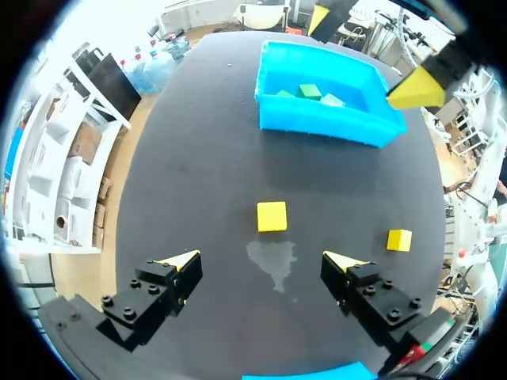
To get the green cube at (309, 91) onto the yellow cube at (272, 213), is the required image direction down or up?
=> down
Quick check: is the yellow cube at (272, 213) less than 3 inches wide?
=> yes
